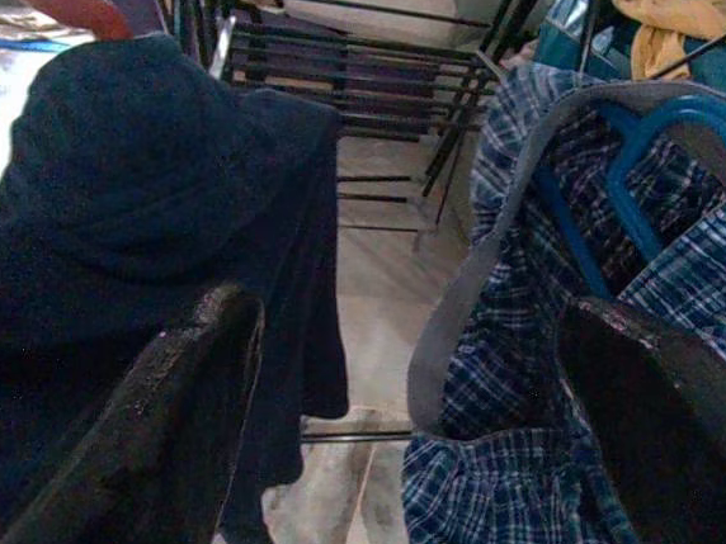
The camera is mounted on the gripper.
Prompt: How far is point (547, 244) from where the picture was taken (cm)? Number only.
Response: 28.4

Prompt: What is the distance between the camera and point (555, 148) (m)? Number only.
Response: 0.276

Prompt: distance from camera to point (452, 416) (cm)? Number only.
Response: 33.3

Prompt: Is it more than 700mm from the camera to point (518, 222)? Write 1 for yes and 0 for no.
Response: 0

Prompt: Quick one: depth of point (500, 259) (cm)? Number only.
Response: 30.9

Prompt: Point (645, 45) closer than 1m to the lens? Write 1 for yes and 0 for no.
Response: 1

